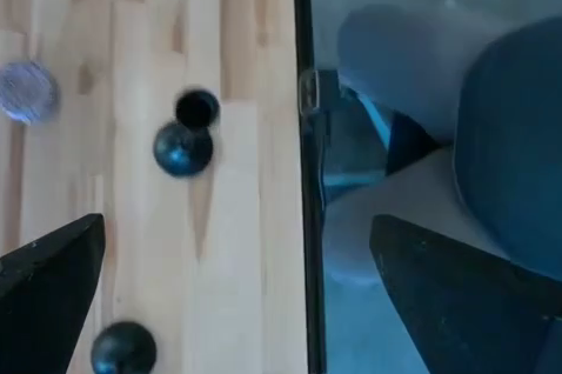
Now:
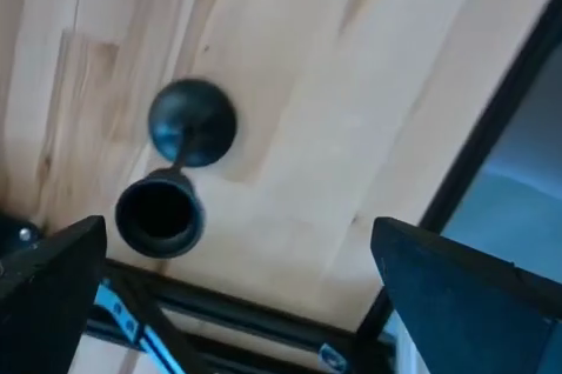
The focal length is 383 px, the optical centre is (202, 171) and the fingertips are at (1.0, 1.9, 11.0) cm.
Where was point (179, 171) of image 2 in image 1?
out of view
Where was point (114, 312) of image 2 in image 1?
out of view
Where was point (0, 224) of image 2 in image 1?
out of view
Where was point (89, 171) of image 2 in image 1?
out of view
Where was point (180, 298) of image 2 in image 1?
out of view
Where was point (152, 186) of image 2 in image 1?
out of view
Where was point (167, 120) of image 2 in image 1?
[104, 360]
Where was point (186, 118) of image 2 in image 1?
[116, 355]
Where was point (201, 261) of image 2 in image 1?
out of view
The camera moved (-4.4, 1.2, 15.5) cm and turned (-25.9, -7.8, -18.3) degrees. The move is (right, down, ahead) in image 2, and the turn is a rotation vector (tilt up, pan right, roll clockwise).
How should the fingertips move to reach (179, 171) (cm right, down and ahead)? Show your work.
Match in image 1: out of view, so can't triangulate
Depth by eye ≈ 15.3 cm
Right of the camera = (x − centre x) × depth ÷ focal length = (179 − 202) × 15.3 ÷ 383 = -0.9 cm
Down from the camera = (y − centre y) × depth ÷ focal length = (171 − 171) × 15.3 ÷ 383 = 0.0 cm
From the fingertips = (right, down, depth) − fingertips = (-0.9, 0.0, 15.3) − (1.0, 1.9, 11.0) = (-1.9, -1.9, 4.3) cm
Between the fingers? no
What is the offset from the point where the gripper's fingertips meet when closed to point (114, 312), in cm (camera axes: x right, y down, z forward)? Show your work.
Match in image 1: out of view, so can't triangulate
Depth by eye ≈ 30.8 cm
Right of the camera = (x − centre x) × depth ÷ focal length = (114 − 202) × 30.8 ÷ 383 = -7.1 cm
Down from the camera = (y − centre y) × depth ÷ focal length = (312 − 171) × 30.8 ÷ 383 = 11.3 cm
From the fingertips = (right, down, depth) − fingertips = (-7.1, 11.3, 30.8) − (1.0, 1.9, 11.0) = (-8.1, 9.4, 19.8) cm
Between the fingers? no
